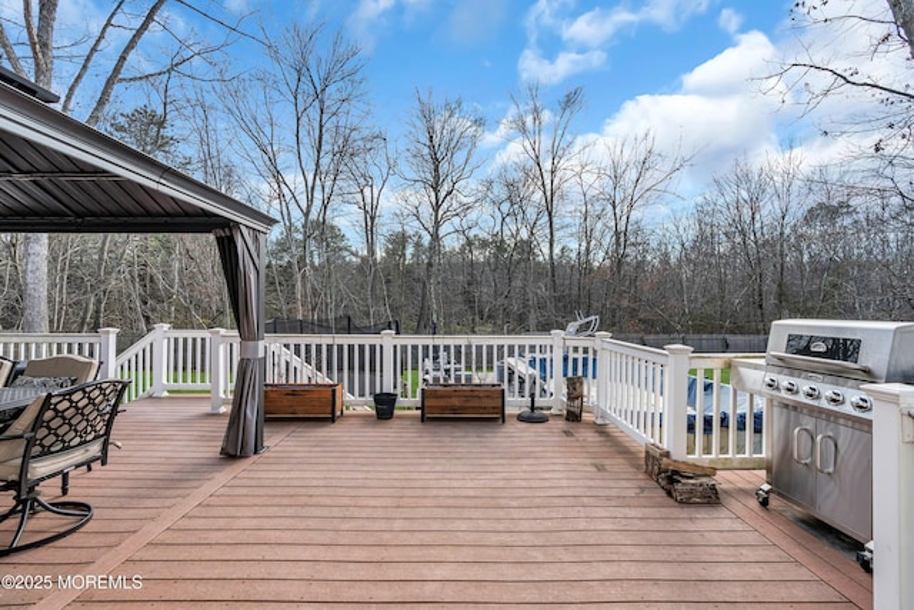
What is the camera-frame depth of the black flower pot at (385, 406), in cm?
485.2
